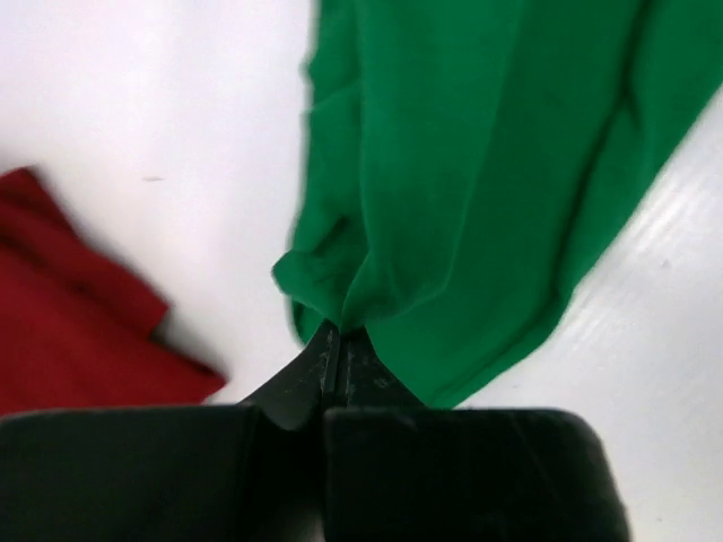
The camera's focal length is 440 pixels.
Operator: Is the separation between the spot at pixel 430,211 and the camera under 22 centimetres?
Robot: yes
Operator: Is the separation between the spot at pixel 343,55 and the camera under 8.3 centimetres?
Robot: no
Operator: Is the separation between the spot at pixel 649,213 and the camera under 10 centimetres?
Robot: no
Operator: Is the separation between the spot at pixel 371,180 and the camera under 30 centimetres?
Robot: yes
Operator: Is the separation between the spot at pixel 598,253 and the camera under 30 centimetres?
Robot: yes
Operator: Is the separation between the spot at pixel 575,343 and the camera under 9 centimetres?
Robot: no
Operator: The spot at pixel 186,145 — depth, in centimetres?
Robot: about 20.4 centimetres
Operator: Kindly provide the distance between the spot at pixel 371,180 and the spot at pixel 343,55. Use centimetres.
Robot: about 4.7 centimetres
